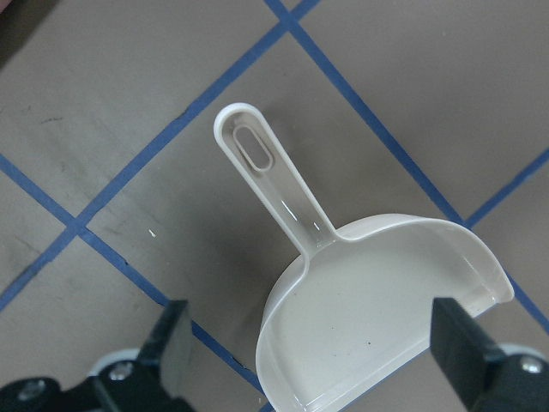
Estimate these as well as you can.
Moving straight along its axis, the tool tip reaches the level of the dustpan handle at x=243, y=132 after 7.3 in.
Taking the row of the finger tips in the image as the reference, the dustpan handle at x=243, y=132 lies above it.
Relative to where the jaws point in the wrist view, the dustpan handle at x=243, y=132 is 2.4 in up.
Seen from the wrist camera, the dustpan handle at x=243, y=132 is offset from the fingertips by 1.8 in left.
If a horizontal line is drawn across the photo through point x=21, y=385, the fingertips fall above it.
